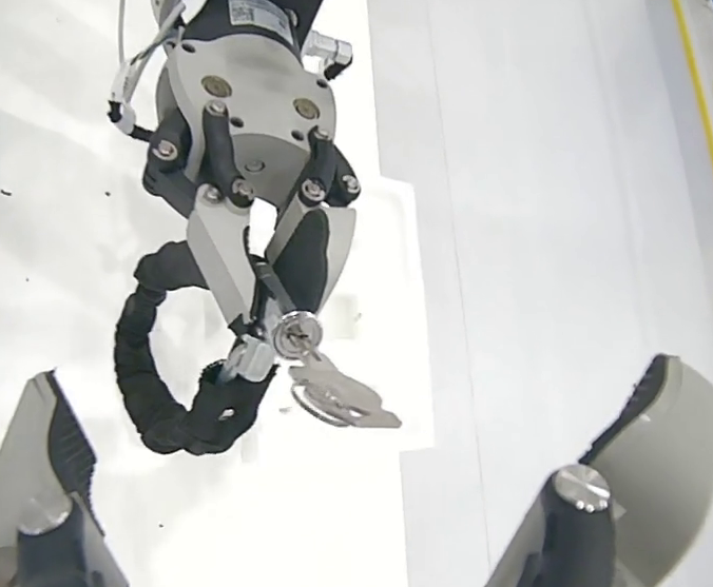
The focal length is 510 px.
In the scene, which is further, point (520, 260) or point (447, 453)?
point (520, 260)

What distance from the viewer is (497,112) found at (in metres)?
1.727

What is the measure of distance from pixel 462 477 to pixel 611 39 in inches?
78.04

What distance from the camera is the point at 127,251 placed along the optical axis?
45.4cm

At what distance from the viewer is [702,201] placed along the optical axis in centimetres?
238.3

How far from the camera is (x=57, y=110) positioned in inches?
17.79

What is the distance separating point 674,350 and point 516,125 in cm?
108.1

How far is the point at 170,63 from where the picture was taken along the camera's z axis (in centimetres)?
20.8

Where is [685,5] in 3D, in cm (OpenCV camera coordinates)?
(168.8, -148.8, 271.1)

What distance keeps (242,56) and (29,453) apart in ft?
0.604

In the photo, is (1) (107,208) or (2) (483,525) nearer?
(1) (107,208)

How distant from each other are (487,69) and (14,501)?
6.264 feet

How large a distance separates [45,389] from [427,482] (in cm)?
127.4

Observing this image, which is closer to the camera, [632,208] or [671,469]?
[671,469]

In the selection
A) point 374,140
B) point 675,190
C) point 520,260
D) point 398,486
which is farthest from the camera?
point 675,190

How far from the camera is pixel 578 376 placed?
1.653m

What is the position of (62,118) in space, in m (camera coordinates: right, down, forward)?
(-0.267, -0.158, 0.453)

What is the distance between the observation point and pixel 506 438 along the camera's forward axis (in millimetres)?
1430

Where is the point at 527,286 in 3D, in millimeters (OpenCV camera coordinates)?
(525, -20, 1614)

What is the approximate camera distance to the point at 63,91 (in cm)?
45.9

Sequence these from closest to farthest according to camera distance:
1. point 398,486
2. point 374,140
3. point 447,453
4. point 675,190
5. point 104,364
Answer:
point 104,364
point 398,486
point 374,140
point 447,453
point 675,190

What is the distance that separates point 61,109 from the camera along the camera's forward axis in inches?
17.88

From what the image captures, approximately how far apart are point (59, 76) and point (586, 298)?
66.41 inches
